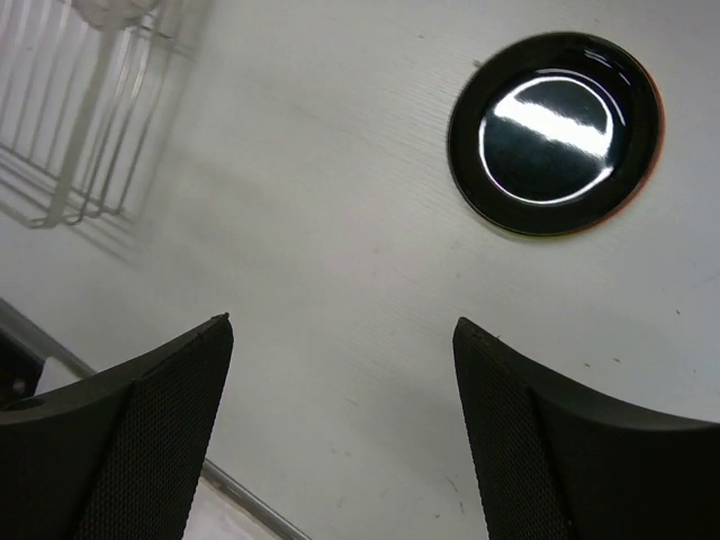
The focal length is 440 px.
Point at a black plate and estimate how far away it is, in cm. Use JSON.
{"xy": [556, 132], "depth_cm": 33.6}
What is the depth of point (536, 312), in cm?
36.9
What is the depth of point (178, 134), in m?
0.47
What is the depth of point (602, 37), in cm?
33.8
